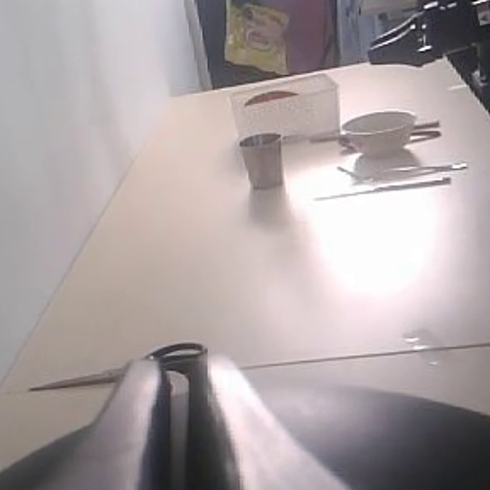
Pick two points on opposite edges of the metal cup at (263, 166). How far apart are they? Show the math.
Actual span ≈ 8.1 cm
Opposite edges: (259, 135), (267, 187)
Apparent span = √((267 - 259)² + (187 - 135)²) = 53 px
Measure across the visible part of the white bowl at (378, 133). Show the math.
Actual span ≈ 10.4 cm
Opposite edges: (342, 133), (410, 133)
Apparent span = 410 - 342 = 68 px
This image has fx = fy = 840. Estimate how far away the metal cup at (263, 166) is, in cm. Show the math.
Distance = focal length · actual span / apparent span = 840 · 8.1 / 53 = 128.4 cm
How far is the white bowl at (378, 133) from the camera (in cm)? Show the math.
Distance = focal length · actual span / apparent span = 840 · 10.4 / 68 = 128.5 cm
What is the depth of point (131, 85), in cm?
145.8
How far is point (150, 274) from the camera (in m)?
1.06
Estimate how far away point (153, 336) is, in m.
0.91
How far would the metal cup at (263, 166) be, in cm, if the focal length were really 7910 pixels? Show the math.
Distance = focal length · actual span / apparent span = 7910 · 8.1 / 53 = 1208.9 cm
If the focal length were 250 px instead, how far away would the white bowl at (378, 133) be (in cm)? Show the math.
Distance = focal length · actual span / apparent span = 250 · 10.4 / 68 = 38.2 cm
